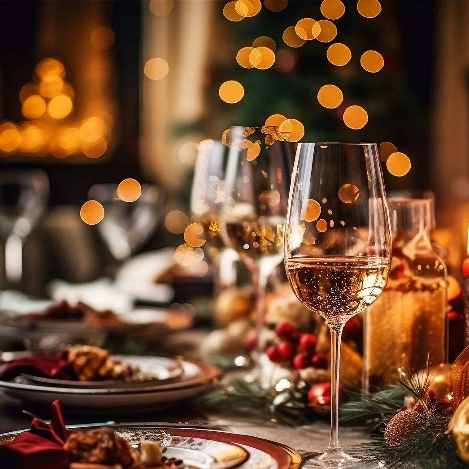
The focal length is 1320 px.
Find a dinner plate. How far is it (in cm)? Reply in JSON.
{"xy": [139, 379], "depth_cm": 124.4}
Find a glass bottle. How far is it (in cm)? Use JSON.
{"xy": [407, 301], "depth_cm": 116.6}
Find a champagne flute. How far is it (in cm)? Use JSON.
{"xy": [337, 254], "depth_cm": 103.2}
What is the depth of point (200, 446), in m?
0.964
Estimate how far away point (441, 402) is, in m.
1.032
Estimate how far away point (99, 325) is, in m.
1.602
